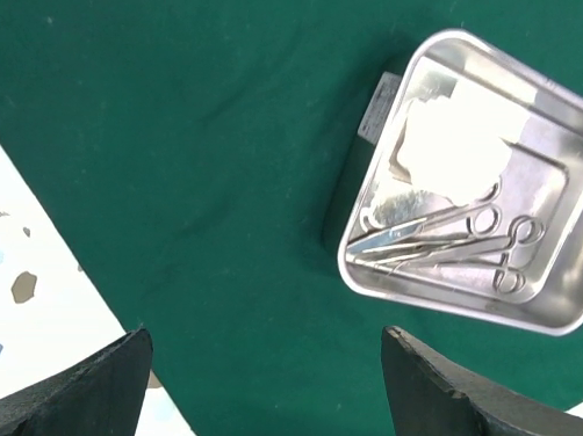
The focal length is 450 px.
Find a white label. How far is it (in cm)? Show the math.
Pixel: (373, 121)
Endpoints: (365, 140), (392, 74)
Apparent size = sqrt((392 - 365)^2 + (140 - 74)^2) = 71 px
Actual size ≈ 4.0 cm
Distance = focal length * actual size / apparent size = 450 * 4.0 / 71 = 25.4 cm
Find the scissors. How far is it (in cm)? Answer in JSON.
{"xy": [379, 240], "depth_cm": 31.9}
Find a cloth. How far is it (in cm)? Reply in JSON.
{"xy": [177, 116], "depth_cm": 25.1}
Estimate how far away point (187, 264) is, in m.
0.28
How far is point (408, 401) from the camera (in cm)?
11.7
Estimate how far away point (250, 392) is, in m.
0.33
